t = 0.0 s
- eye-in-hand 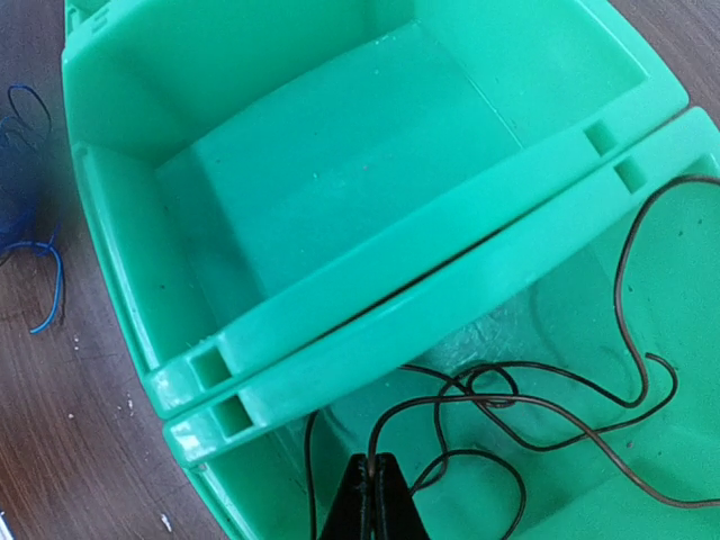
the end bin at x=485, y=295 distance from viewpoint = 6.0 centimeters.
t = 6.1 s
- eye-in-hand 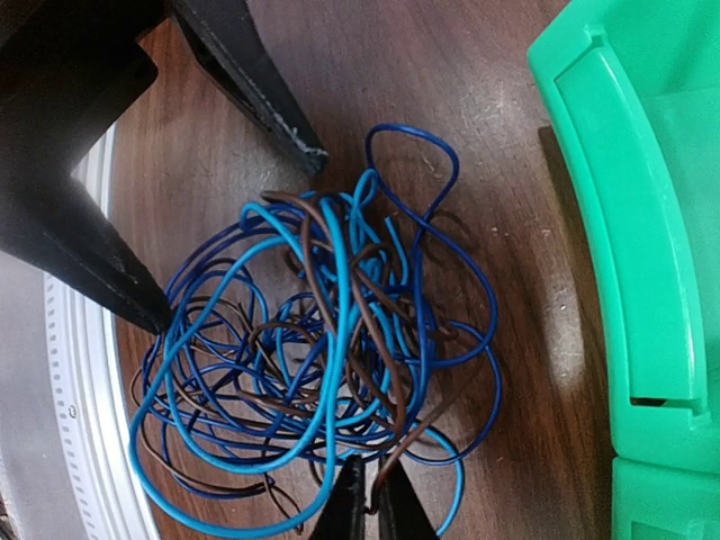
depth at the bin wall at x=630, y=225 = 7.6 centimeters.
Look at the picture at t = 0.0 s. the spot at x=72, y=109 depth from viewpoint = 9.9 centimeters.
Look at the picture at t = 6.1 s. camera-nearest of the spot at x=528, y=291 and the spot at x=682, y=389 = The spot at x=682, y=389.
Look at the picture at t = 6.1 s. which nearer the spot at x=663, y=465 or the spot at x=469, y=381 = The spot at x=663, y=465.
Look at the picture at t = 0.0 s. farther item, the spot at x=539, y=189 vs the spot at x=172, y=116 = The spot at x=172, y=116.
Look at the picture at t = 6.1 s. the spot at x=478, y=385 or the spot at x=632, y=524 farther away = The spot at x=478, y=385.
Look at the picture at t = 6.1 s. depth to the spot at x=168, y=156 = 20.1 centimeters.
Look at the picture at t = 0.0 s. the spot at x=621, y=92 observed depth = 7.4 centimeters.
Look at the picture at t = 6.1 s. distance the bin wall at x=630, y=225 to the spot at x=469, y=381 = 7.4 centimeters.
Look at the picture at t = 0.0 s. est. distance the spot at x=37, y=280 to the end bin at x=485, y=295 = 23.6 centimeters.
